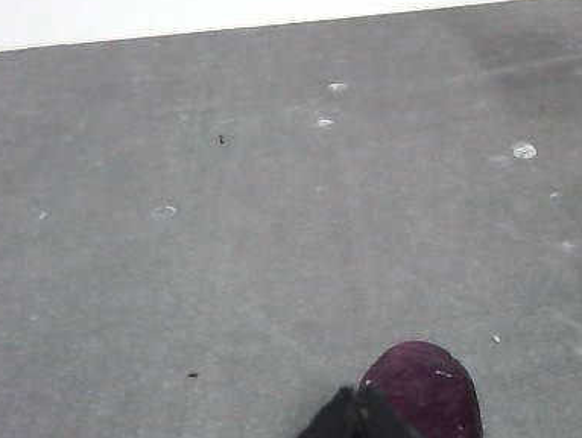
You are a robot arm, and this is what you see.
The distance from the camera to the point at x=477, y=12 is 27.6 in.
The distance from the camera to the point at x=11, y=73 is 26.8 in.
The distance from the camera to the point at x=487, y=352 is 11.4 in.
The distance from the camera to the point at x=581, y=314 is 11.9 in.
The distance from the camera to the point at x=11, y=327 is 13.5 in.
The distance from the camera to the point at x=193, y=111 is 21.9 in.
